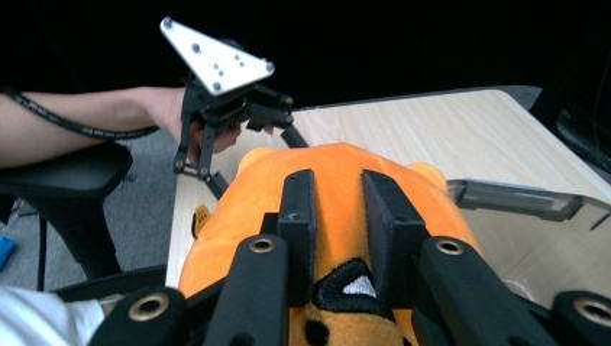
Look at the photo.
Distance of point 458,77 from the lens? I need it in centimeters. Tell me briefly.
Point 458,77 is at a depth of 131.2 cm.
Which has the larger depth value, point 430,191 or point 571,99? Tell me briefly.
Of the two, point 430,191 and point 571,99, the farther is point 571,99.
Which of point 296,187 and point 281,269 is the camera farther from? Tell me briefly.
Of the two, point 296,187 and point 281,269, the farther is point 296,187.
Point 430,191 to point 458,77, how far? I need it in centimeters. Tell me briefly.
The distance from point 430,191 to point 458,77 is 140.1 cm.
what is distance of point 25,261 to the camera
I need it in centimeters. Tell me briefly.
The distance from the camera to point 25,261 is 107.6 cm.
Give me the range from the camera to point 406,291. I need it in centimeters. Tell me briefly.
The camera is separated from point 406,291 by 7.4 cm.
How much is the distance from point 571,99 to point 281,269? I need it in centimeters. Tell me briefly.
Measured point to point, point 571,99 and point 281,269 are 184.1 cm apart.
